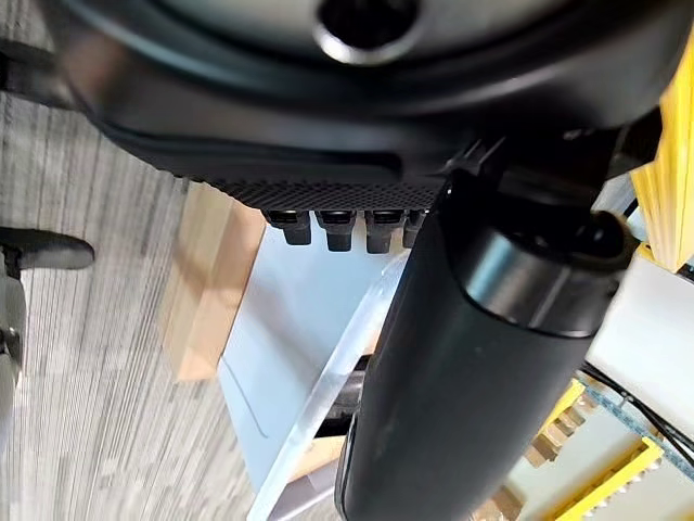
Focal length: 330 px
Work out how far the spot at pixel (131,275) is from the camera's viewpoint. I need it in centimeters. Close to 63.7 centimeters.
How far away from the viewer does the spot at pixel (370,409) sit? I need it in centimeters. It's roughly 7.9 centimeters from the lens.
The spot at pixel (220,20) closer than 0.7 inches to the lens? No.
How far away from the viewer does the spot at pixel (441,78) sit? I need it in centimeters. That's 4.0 centimeters.
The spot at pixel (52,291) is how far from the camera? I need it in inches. 22.9 inches or so.
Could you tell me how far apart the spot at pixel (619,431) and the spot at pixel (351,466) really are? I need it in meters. Around 1.620 meters.
